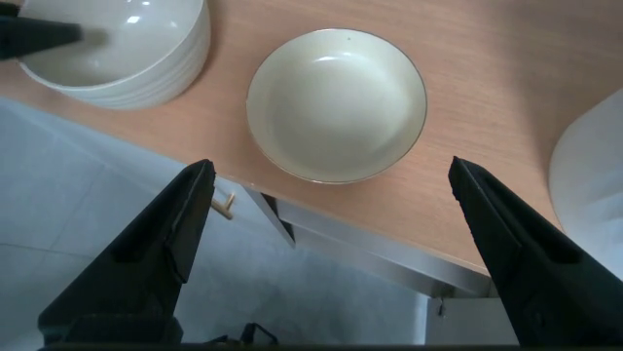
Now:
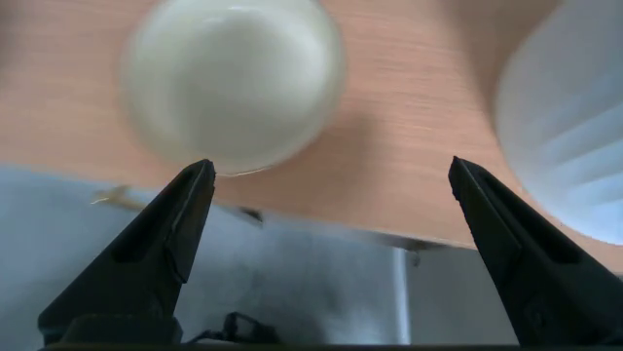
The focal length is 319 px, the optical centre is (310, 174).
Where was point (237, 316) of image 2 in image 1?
[256, 327]
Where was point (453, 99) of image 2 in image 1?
[512, 154]
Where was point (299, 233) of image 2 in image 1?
[327, 260]
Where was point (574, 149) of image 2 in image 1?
[620, 209]
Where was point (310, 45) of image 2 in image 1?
[394, 90]
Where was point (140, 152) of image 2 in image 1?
[243, 153]
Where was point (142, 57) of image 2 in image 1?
[262, 80]
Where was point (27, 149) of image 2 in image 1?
[155, 136]
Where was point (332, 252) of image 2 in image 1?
[356, 285]
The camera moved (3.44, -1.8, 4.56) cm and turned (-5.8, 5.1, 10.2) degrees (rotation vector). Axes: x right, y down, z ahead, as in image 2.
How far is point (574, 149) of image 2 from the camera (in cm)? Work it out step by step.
In image 1: (620, 209)
Lens distortion: small
With the camera's turn undone = (620, 209) rotated by (5.8, -5.1, -10.2) degrees = (568, 126)
Disparity in y = 126 - 149 = -23 px
Pixels from centre = 126 - 174 = -48 px
Depth = (focal length · move down - pixels from centre · move ahead) / disparity = (319 · (-1.8) - (-48) · 4.56) / (-23) = (-574.2 - (-218.88)) / (-23) = -355.32 / (-23) = 15.4 cm
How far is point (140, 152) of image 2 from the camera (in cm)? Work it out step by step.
In image 1: (243, 153)
Lens distortion: small
With the camera's turn undone = (243, 153) rotated by (5.8, -5.1, -10.2) degrees = (206, 135)
Disparity in x = 206 - 140 = 66 px
Pixels from centre = 206 - 310 = -104 px
Depth = (focal length · move right - pixels from centre · move ahead) / disparity = (319 · 3.44 - (-104) · 4.56) / 66 = (1097.36 - (-474.24)) / 66 = 1571.6 / 66 = 23.8 cm
